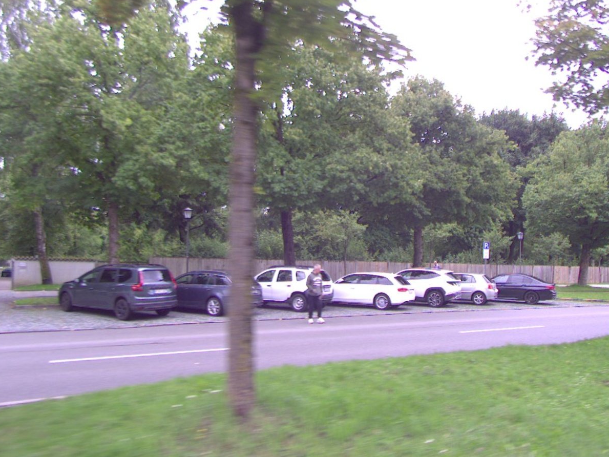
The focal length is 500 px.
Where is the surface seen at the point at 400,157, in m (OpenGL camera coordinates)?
(3.89, 2.73, -20.33)

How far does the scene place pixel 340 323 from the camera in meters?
13.7

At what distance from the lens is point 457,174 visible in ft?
76.3

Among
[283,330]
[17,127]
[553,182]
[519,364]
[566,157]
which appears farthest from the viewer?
[566,157]

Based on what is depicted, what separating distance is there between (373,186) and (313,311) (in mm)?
6996

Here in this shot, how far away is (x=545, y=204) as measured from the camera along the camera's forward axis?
112ft

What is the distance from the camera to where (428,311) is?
57.8ft

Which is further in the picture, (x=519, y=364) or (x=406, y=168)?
(x=406, y=168)

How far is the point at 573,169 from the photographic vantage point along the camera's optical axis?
109ft

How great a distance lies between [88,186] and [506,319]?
1566 centimetres

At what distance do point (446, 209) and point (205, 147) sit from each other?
13.7 m

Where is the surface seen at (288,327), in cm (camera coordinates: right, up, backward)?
(-40, -238, -1251)

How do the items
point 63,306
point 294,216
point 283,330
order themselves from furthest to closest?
point 294,216
point 63,306
point 283,330

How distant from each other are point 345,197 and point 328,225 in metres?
13.6

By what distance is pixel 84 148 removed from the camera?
721 inches

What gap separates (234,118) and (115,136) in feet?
54.0

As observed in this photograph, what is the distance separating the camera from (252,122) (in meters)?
4.02

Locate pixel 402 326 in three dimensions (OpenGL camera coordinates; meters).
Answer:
(2.54, -2.43, -12.85)

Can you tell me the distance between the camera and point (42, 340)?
1042 centimetres

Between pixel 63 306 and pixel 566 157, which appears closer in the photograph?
pixel 63 306

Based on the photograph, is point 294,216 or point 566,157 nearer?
point 566,157

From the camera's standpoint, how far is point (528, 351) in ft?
23.4

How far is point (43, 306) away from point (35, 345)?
28.4ft
